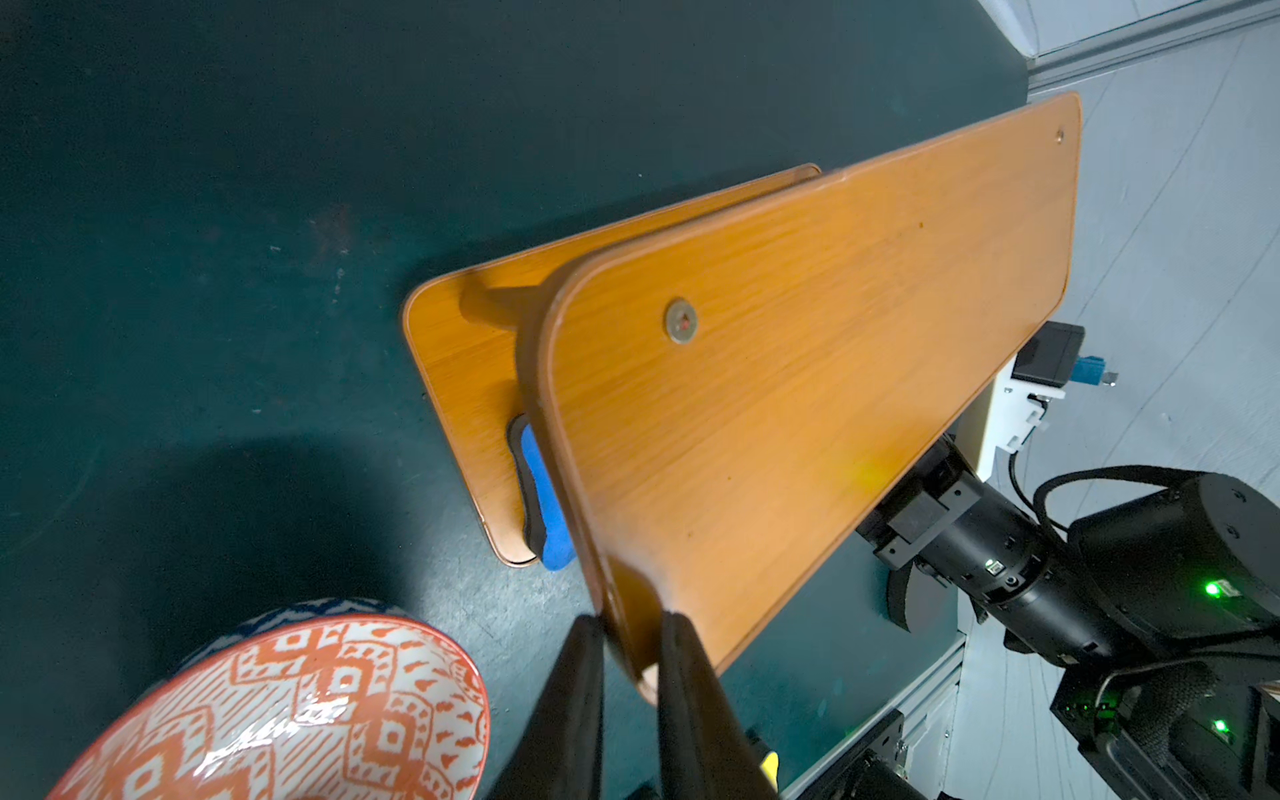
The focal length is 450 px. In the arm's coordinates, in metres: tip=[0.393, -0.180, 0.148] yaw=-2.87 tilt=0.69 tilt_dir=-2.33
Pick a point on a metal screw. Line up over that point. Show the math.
Metal screw: pixel (682, 318)
Going straight down, the gripper lands at: (633, 641)
Offset right in the image ~ 0.008 m
Offset up in the image ~ 0.064 m
Image right, in the arm's axes = (cos(yaw), sin(yaw)) = (cos(-2.87), sin(-2.87)) = (-0.963, -0.268)
Image up, in the arm's axes = (-sin(yaw), cos(yaw)) = (0.268, -0.963)
Move = offset right * image right + offset up * image up = 0.008 * (-0.963, -0.268) + 0.064 * (0.268, -0.963) = (0.009, -0.064) m
Goal = tip + move = (0.393, -0.180) + (0.009, -0.064) = (0.402, -0.244) m
Distance to move = sqrt(0.009**2 + (-0.064)**2) = 0.065 m
Already lined up (within 0.02 m)? 0.065 >= 0.02, so no
